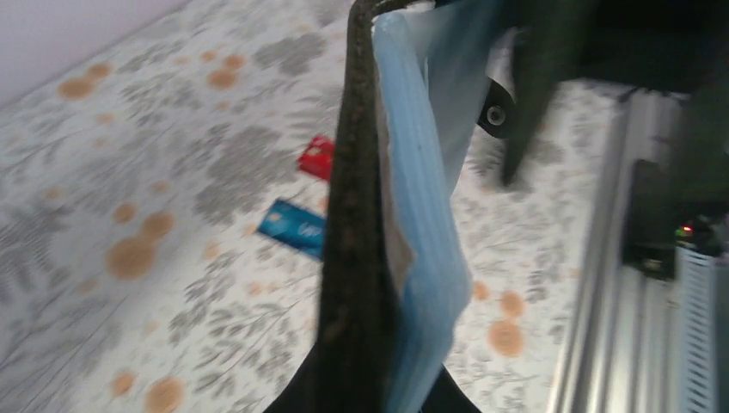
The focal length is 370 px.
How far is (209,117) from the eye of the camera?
19.25 inches

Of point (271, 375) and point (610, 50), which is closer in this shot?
point (610, 50)

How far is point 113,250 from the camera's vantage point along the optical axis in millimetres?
379

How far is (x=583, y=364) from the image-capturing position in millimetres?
398

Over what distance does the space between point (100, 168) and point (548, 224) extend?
1.820 ft

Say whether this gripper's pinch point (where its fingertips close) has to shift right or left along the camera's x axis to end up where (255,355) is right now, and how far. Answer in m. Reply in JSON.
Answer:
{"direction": "left", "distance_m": 0.106}

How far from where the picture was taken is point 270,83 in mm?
540

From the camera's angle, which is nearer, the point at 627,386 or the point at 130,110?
the point at 627,386

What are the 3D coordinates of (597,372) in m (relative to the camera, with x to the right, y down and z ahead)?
(0.249, 0.179, 0.396)

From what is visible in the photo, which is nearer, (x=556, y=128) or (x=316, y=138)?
(x=316, y=138)

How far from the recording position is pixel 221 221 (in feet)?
1.363

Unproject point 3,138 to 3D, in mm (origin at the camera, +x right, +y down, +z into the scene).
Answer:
(-417, -76, 424)

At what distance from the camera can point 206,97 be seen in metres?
0.507

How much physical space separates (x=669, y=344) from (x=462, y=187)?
0.970 ft

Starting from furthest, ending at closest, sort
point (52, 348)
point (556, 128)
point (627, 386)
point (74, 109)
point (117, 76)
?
point (556, 128) > point (117, 76) > point (74, 109) > point (627, 386) > point (52, 348)

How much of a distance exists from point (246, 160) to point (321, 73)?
19.7 centimetres

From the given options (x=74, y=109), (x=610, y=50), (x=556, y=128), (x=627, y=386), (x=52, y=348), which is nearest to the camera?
(x=610, y=50)

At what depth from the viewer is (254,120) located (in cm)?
49.9

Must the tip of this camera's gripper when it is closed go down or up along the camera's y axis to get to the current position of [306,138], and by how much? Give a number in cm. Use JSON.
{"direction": "up", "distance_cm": 12.3}

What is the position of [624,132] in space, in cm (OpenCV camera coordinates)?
(43.2, -12.1, 61.6)

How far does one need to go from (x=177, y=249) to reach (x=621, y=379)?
492mm

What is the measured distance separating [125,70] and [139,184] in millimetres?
196

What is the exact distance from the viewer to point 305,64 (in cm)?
57.5

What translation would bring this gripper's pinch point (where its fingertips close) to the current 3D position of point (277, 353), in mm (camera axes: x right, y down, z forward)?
(-87, 107, 259)

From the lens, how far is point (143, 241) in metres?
0.390

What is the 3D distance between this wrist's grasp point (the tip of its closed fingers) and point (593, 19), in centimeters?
11.1

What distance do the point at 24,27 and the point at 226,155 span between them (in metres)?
0.268
